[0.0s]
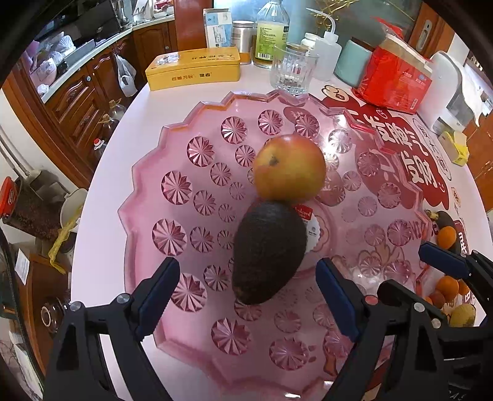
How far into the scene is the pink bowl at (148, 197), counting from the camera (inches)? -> ~5.1 inches
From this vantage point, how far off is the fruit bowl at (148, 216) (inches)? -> ~5.0 inches
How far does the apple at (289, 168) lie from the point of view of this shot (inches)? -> ~5.4 inches
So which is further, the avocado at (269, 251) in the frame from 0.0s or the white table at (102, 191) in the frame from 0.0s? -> The white table
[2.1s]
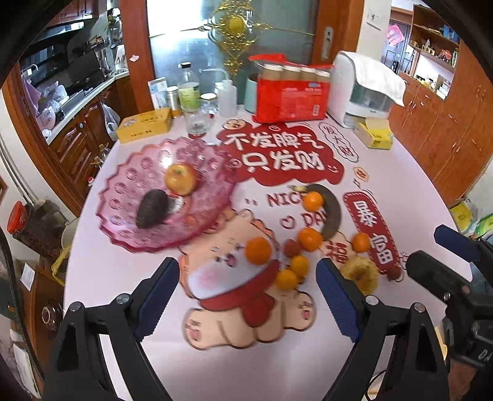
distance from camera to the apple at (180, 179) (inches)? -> ~13.5 inches
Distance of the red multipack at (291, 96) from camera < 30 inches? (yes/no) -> Yes
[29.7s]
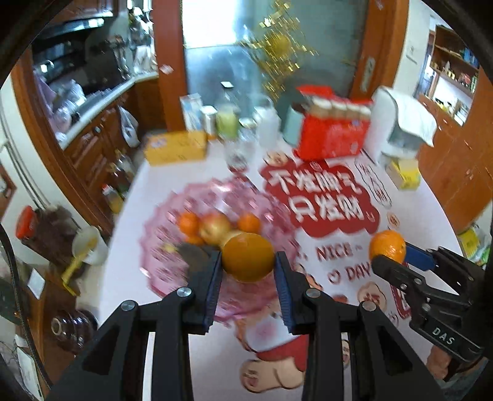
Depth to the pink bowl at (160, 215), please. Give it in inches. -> ~13.6 inches
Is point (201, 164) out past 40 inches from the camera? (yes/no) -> No
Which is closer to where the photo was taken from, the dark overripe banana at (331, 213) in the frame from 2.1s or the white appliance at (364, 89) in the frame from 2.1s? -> The dark overripe banana
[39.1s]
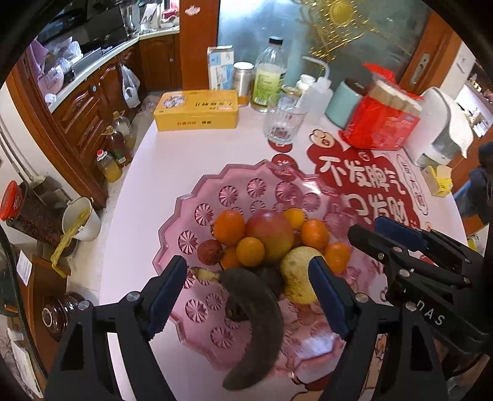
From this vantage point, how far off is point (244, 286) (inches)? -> ~6.9 inches
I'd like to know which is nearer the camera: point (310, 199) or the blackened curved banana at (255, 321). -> The blackened curved banana at (255, 321)
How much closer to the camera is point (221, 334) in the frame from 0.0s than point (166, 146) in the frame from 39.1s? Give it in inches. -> 9.7 inches
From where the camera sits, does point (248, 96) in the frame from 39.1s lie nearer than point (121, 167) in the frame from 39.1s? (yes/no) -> Yes
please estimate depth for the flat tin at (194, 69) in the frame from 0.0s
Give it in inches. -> ~10.6 inches
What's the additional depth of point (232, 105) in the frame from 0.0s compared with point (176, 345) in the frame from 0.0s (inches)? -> ~3.7 inches
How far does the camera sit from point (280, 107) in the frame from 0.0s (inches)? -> ~7.4 inches
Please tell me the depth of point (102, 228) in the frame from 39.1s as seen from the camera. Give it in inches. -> ~37.6 inches
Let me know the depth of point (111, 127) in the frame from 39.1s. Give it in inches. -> ~37.0 inches
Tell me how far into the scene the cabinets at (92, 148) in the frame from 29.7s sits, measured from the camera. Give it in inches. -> ~38.6 inches
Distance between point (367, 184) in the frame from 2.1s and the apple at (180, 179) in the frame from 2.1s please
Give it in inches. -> ~18.1 inches
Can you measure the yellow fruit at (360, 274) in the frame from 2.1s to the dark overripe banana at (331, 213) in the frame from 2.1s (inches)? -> ~5.4 inches
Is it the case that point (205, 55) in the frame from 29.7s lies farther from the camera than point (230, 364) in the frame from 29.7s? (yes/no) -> Yes
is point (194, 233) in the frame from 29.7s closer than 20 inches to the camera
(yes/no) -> Yes
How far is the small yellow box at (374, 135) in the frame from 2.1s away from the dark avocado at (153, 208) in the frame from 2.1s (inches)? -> ~26.9 inches
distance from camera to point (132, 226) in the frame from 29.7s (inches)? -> ~15.4 inches
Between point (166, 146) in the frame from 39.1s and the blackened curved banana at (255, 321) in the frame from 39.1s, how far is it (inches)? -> ~13.7 inches
